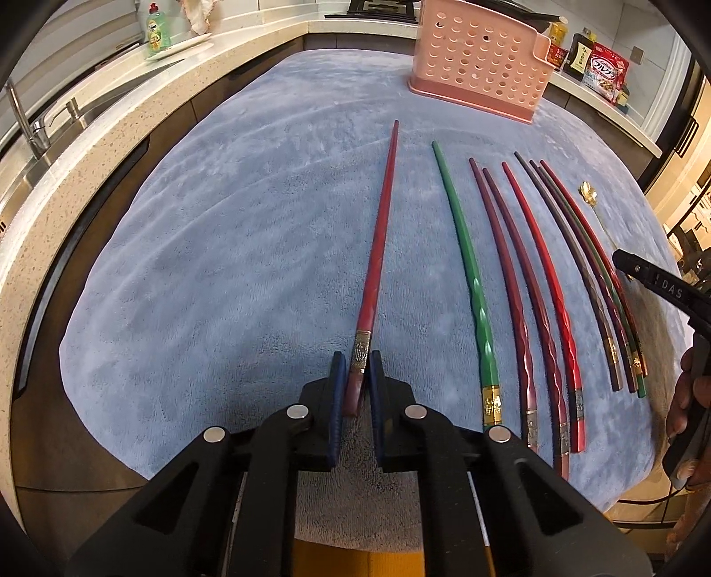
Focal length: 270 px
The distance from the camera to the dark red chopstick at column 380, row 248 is 6 inches.
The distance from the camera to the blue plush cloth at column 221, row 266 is 6 inches.
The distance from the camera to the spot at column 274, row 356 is 5 inches.
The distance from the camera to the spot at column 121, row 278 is 5 inches.
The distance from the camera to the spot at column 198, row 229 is 6 inches.
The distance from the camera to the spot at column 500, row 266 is 6 inches.
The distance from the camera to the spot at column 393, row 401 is 3 inches.
